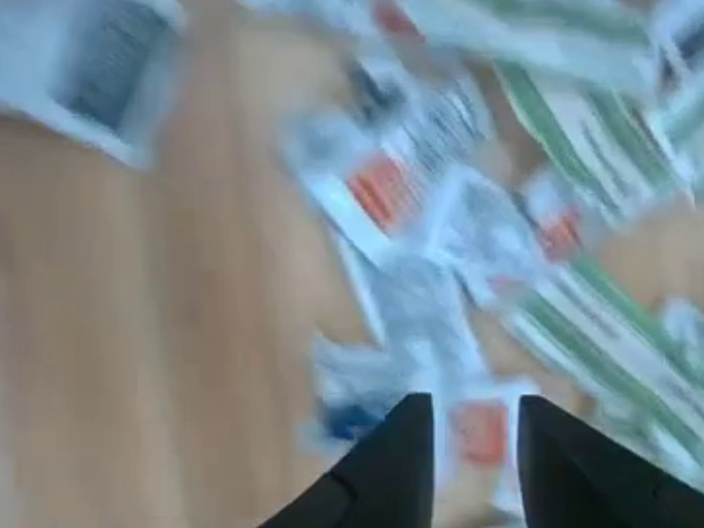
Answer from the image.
**Question:** What's the left/right, up/down, in/out move that gets the jaws onto the printed white packet at (60, 51)?
a: 106 mm to the left; 63 mm down; 83 mm forward
b: 106 mm to the right; 63 mm down; 83 mm forward
c: 106 mm to the left; 63 mm up; 83 mm forward
d: 106 mm to the right; 63 mm up; 83 mm forward
**Answer:** c: 106 mm to the left; 63 mm up; 83 mm forward

